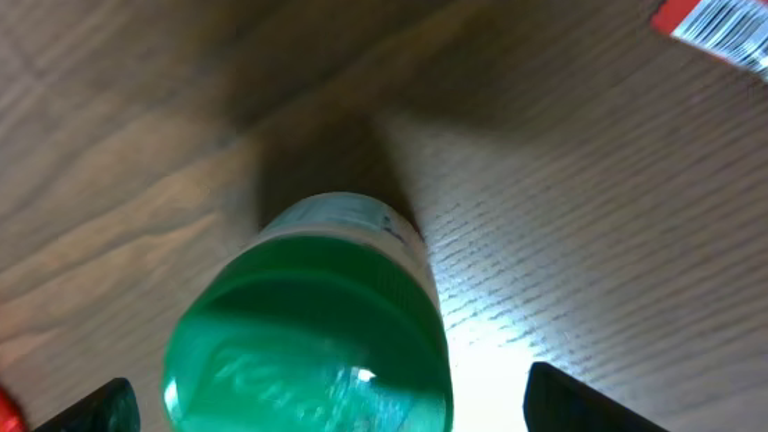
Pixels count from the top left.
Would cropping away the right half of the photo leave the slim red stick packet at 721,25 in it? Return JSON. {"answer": "no"}
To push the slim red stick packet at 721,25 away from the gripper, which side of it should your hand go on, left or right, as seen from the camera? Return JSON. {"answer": "left"}
